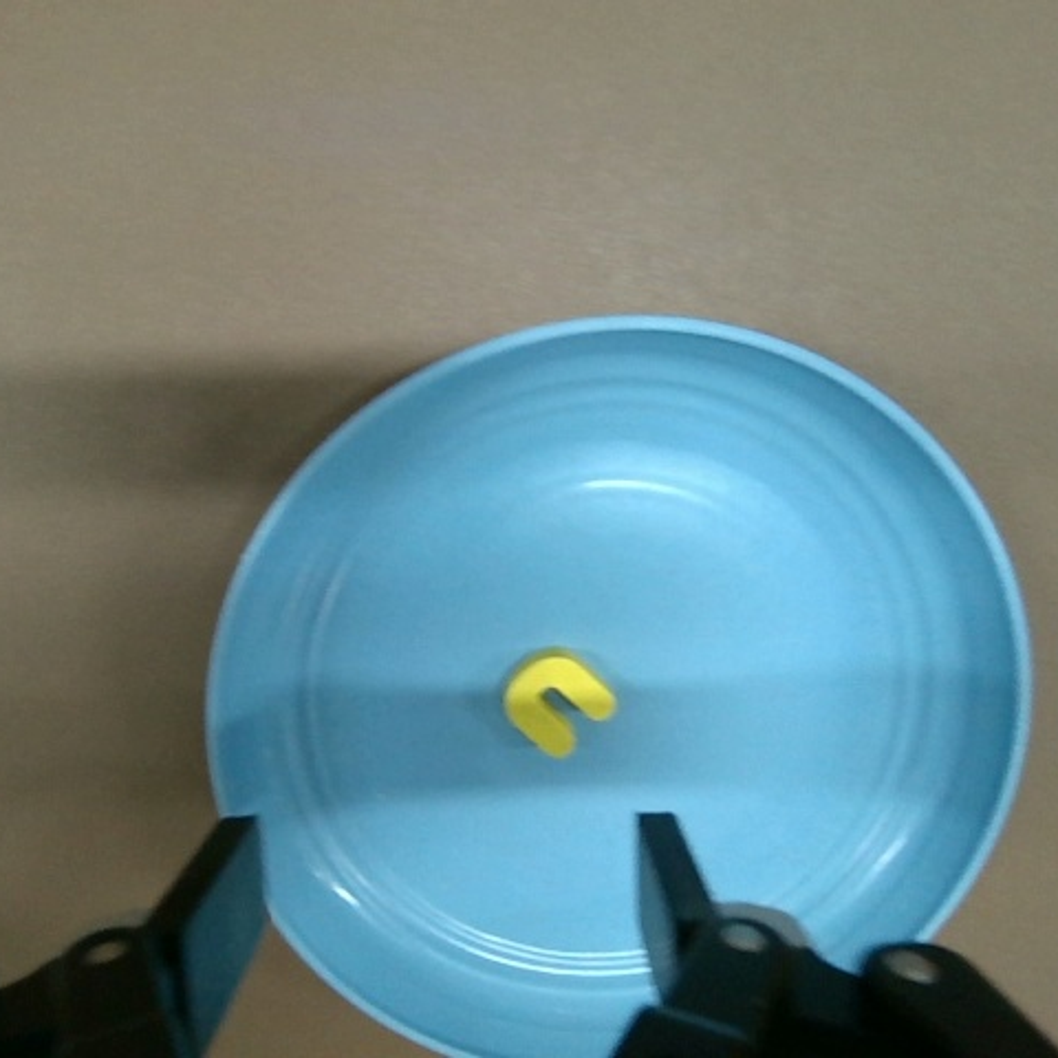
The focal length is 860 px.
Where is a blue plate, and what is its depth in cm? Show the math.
Position in the image: (679, 501)
Opposite edges: (232, 812), (994, 536)
Span in pixels = sqrt((994 - 232)^2 + (812 - 536)^2) = 810 px
Actual span ≈ 19.1 cm
Distance from the camera = focal length * actual span / span in pixels = 860 * 19.1 / 810 = 20.3 cm
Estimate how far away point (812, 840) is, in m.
0.228
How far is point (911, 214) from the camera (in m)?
0.202
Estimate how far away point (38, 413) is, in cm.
20.5
